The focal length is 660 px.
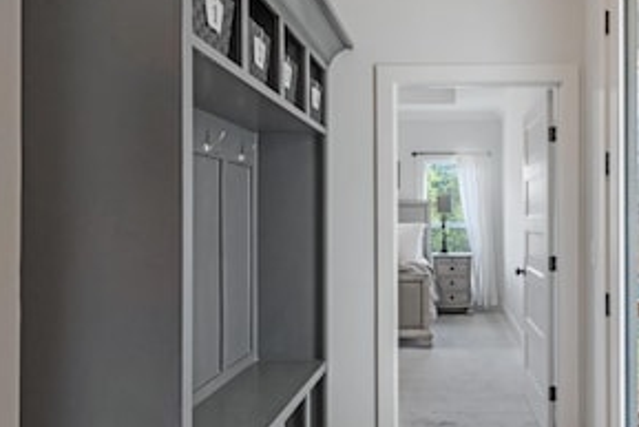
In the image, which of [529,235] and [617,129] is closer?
[617,129]

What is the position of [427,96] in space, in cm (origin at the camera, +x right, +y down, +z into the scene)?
(122, -128, 720)

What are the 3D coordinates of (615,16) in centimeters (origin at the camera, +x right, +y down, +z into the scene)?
(125, -83, 264)

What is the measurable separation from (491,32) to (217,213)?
1.72 metres

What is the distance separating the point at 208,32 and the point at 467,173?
6.93 meters

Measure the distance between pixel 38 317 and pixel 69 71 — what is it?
1.79ft

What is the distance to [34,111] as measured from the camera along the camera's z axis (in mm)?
1619

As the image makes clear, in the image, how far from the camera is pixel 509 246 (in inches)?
304

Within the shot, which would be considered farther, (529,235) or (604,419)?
(529,235)

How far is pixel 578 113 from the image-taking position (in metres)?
3.18

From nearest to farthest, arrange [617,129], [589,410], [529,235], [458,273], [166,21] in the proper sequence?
[166,21] < [617,129] < [589,410] < [529,235] < [458,273]

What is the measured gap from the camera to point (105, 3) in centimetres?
160

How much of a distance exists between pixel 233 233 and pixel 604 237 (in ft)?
5.23

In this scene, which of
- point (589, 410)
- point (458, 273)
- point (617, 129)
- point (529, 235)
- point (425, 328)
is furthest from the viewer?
point (458, 273)

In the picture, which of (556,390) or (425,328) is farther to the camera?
(425,328)

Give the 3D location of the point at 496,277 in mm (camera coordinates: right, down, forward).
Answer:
(2326, 839, 8378)

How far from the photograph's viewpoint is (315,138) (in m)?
3.29

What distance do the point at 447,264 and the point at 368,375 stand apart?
5.02 metres

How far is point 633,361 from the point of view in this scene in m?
2.49

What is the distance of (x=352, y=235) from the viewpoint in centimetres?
341

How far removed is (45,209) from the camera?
1.61 meters

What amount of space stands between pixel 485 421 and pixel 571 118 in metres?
1.90

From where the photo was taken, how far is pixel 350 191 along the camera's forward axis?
135 inches
